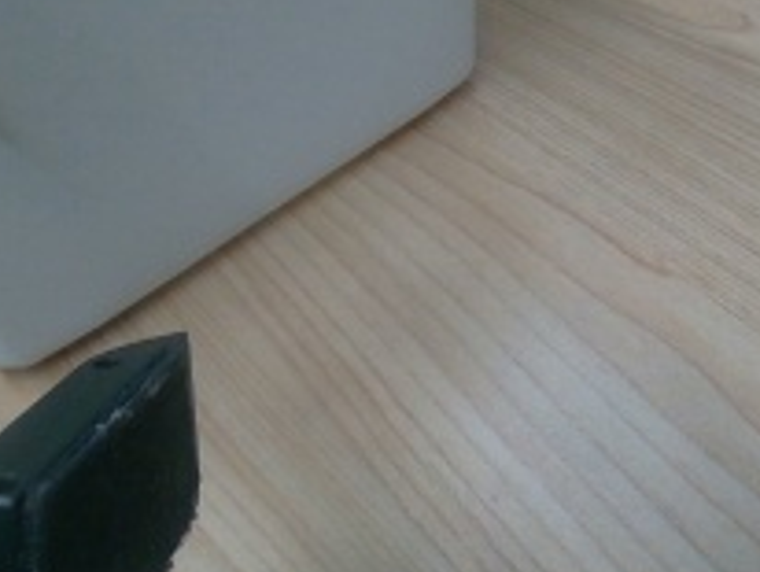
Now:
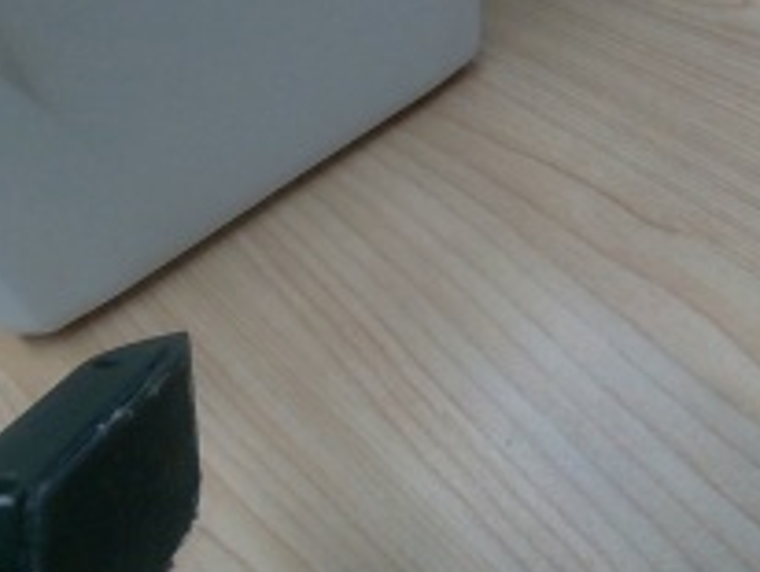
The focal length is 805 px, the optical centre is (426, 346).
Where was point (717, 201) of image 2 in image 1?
[711, 241]
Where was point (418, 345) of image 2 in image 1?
[404, 388]
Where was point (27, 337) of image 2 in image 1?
[4, 370]
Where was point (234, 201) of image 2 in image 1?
[218, 230]
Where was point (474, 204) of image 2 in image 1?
[463, 237]
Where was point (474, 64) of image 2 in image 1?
[466, 84]
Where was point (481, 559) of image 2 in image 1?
out of view
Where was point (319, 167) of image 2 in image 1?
[306, 191]
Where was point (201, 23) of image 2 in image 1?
[184, 57]
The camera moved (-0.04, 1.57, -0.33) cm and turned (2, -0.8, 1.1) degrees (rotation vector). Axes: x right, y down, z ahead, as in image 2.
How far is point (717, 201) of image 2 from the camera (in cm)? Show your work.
Same point in image 1: (711, 241)
Lens distortion: small
Without the rotation = (711, 241) rotated by (-2, 0.8, -1.1) degrees = (721, 263)
Disparity in y = 263 - 201 = 62 px
Pixels from centre = 263 - 346 = -83 px
Depth = (focal length × move down - pixels from centre × move ahead) / disparity = (805 × 1.57 - (-83) × (-0.33)) / 62 = (1263.85 - 27.39) / 62 = 1236.46 / 62 = 19.9 cm
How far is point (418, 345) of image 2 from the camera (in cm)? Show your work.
Same point in image 1: (404, 388)
Lens distortion: small
Without the rotation = (404, 388) rotated by (-2, 0.8, -1.1) degrees = (416, 417)
Disparity in y = 417 - 345 = 72 px
Pixels from centre = 417 - 346 = 71 px
Depth = (focal length × move down - pixels from centre × move ahead) / disparity = (805 × 1.57 - 71 × (-0.33)) / 72 = (1263.85 - (-23.43)) / 72 = 1287.28 / 72 = 17.9 cm
